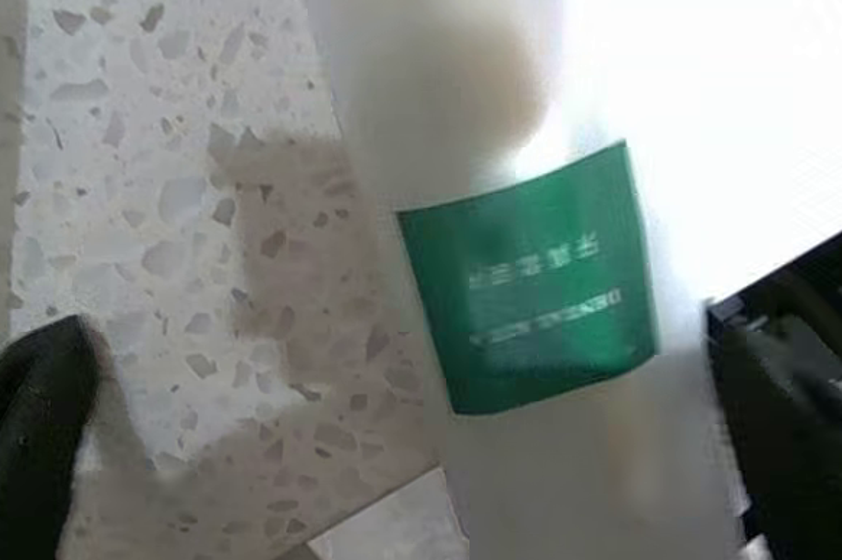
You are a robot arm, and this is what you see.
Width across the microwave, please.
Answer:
I'd need a view that shows the microwave, and this one doesn't.
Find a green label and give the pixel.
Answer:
column 533, row 290
